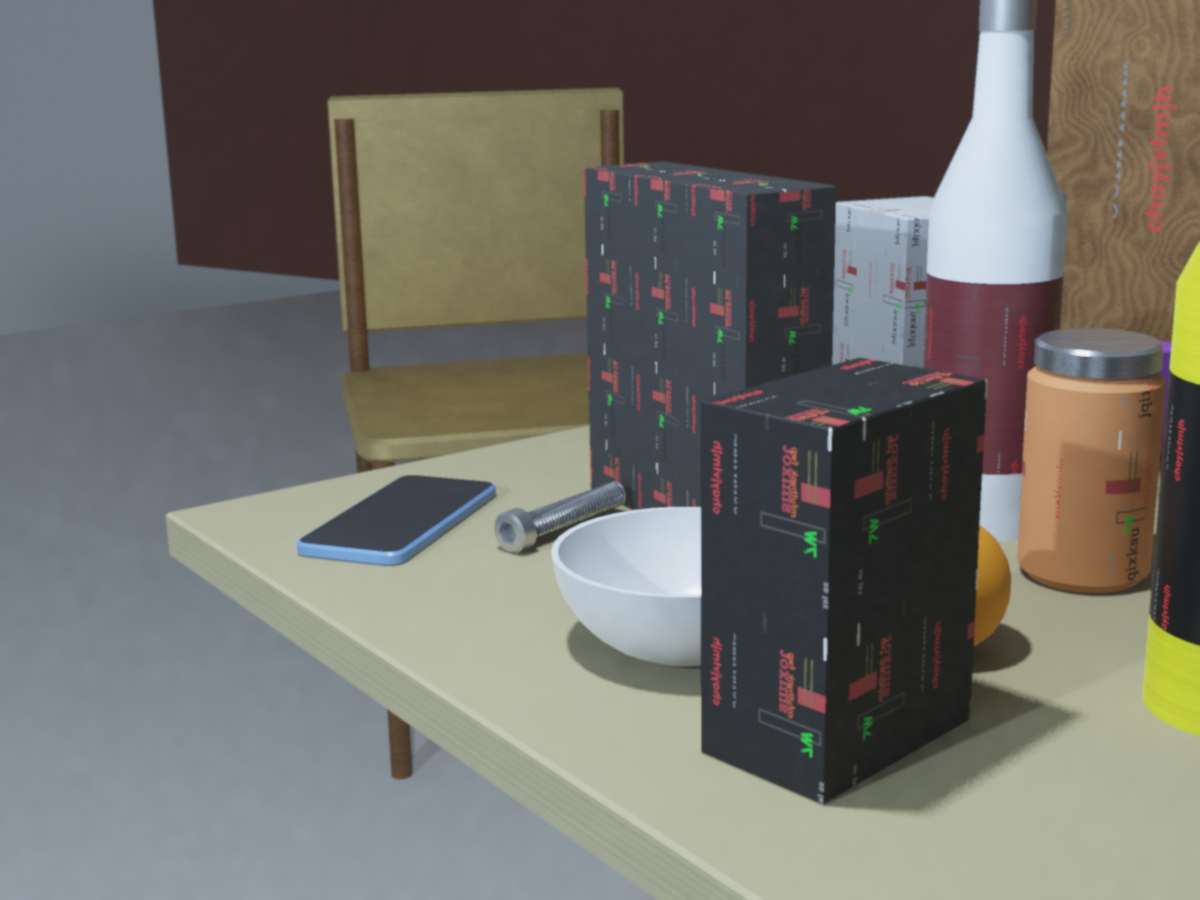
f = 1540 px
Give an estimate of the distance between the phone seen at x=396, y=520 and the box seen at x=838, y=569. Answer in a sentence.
The real-world distance between the phone seen at x=396, y=520 and the box seen at x=838, y=569 is approximately 15.9 inches.
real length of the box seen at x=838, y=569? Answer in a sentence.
The longest measurement of the box seen at x=838, y=569 is around 6.9 inches.
